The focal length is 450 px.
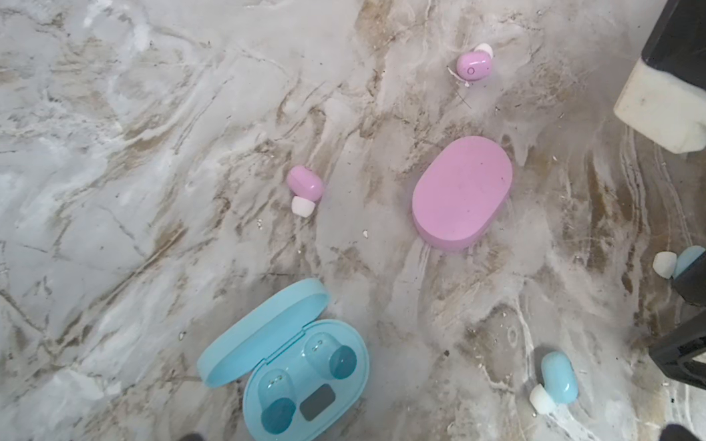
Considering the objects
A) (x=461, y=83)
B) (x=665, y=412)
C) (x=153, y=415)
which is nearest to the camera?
(x=665, y=412)

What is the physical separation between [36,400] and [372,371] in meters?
0.163

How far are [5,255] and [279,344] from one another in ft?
0.554

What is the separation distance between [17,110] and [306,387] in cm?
25.1

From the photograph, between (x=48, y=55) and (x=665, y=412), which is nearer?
(x=665, y=412)

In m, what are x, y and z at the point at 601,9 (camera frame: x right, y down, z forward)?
(0.166, -0.132, 0.271)

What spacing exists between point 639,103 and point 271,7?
25.7cm

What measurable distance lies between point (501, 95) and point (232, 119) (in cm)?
16.5

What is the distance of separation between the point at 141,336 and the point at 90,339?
2.6 centimetres

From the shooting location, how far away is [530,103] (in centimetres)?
25.7

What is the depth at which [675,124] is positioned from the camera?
0.122 meters

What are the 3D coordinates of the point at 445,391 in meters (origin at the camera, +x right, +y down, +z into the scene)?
(0.046, 0.077, 0.214)

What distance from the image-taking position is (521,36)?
10.80 inches

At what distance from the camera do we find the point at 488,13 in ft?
0.933

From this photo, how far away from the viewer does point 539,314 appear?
0.217 m

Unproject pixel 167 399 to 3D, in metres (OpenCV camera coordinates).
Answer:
(-0.085, 0.080, 0.238)

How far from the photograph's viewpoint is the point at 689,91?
0.115 metres

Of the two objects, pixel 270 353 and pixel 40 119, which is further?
pixel 40 119

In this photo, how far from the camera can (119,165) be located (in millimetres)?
290

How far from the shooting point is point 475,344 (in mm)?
218

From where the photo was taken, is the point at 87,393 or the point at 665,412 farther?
the point at 87,393

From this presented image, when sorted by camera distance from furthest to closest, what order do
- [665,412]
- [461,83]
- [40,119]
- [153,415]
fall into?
[40,119]
[461,83]
[153,415]
[665,412]

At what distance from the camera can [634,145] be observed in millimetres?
236
